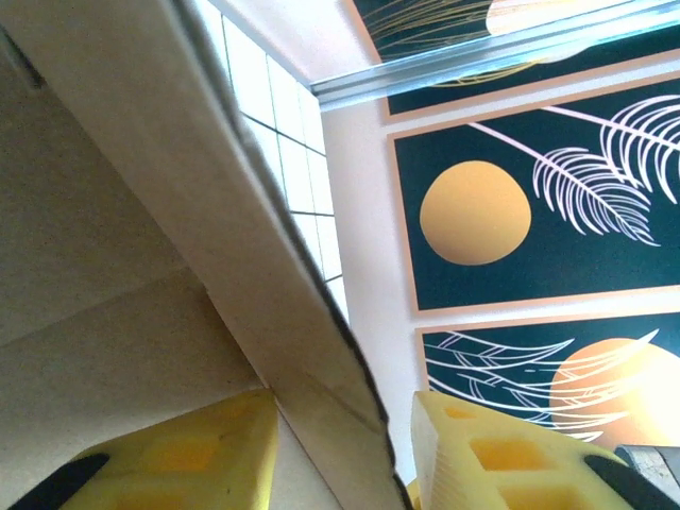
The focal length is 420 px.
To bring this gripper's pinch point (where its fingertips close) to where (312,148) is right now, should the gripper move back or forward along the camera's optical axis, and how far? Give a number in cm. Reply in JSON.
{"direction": "forward", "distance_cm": 54.9}

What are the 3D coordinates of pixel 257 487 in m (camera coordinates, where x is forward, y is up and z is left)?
(0.074, -0.041, 0.014)

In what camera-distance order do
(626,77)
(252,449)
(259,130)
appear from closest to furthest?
(252,449) < (259,130) < (626,77)

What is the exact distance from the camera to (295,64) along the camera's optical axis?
2.100ft

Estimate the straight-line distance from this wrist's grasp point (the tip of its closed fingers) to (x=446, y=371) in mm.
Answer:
689

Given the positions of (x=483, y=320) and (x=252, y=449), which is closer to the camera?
(x=252, y=449)

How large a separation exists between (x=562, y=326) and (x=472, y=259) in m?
0.179

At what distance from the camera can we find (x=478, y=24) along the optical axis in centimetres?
61.3

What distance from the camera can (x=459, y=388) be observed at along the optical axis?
2.400 ft

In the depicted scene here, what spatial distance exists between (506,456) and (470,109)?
28.30 inches

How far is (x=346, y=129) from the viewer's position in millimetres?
762

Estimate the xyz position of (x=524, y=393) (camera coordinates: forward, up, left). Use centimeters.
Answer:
(70.3, -22.9, -31.4)

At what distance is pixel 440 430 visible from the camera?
0.241 ft

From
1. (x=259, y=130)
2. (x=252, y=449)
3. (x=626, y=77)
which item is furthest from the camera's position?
(x=626, y=77)

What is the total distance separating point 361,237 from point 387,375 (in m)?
0.253

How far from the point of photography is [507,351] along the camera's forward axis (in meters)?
0.707

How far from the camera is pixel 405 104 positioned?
2.405 ft

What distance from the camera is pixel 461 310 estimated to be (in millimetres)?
724

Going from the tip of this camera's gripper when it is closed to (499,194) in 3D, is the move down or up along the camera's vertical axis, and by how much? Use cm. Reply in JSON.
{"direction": "up", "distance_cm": 13.8}

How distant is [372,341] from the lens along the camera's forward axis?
761 millimetres

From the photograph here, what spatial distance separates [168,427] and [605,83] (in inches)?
30.90

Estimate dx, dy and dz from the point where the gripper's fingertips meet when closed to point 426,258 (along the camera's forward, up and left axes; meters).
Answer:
(0.642, 0.032, -0.153)

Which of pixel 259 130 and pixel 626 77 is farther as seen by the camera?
pixel 626 77

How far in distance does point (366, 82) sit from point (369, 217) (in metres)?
0.233

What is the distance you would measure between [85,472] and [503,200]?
0.721 metres

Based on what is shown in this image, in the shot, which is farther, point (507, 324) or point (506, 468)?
point (507, 324)

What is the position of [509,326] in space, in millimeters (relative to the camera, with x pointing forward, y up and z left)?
(705, -117, -289)
